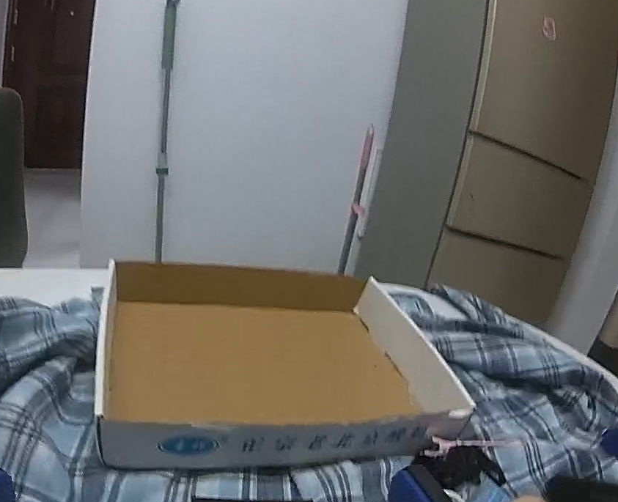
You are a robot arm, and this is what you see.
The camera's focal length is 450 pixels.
* **larger camera distance the spot at (185, 228) or the spot at (167, 470):** The spot at (185, 228).
* **estimated 3D distance, the spot at (185, 228) to the spot at (521, 443):** 128.2 centimeters.
* **the spot at (135, 282) distance from lens:** 35.6 centimeters.
* **the spot at (521, 443)/the spot at (311, 327) farther from lens:** The spot at (311, 327).
* **measured distance the spot at (311, 327) to the spot at (410, 184):** 100.9 centimeters.
* **distance camera to the spot at (410, 184):** 132.4 centimeters.
